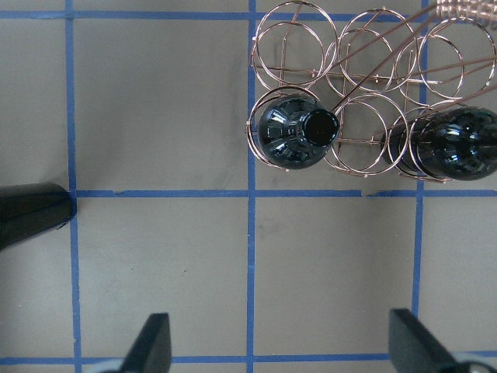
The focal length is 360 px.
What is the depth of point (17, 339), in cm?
50.9
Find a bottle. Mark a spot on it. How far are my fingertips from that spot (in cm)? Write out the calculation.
Where the fingertips would meet: at (276, 316), depth ≈ 16.0 cm
Bottle: at (297, 131), depth ≈ 25.6 cm
Forward = object depth − fingertip depth = 25.6 − 16.0 = 9.6 cm
Right of the fingertips ≈ 2.2 cm
Down from the fingertips ≈ -9.7 cm
Total distance = √(forward² + right² + down²) = √(9.6² + 2.2² + (-9.7)²) = 13.8 cm
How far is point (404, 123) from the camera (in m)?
0.421
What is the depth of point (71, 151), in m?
0.493
